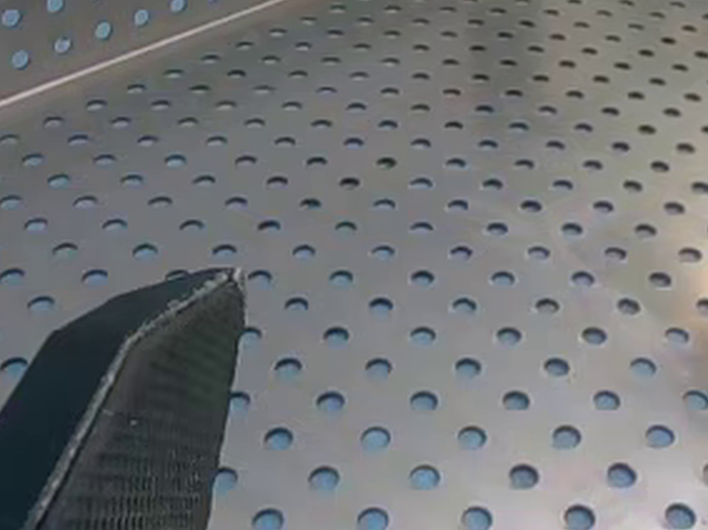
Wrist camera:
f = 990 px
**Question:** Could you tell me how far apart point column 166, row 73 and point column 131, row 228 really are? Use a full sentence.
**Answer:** Between point column 166, row 73 and point column 131, row 228, the distance is 8.6 centimetres.

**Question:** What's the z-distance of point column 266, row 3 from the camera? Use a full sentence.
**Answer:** Judging by eye, point column 266, row 3 is 39.9 centimetres from the camera.

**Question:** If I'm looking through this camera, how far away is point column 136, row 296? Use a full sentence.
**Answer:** The scene depth at point column 136, row 296 is 9.3 centimetres.

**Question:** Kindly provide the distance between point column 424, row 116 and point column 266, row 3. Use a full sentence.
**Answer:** Going straight from point column 424, row 116 to point column 266, row 3 covers 9.9 centimetres.

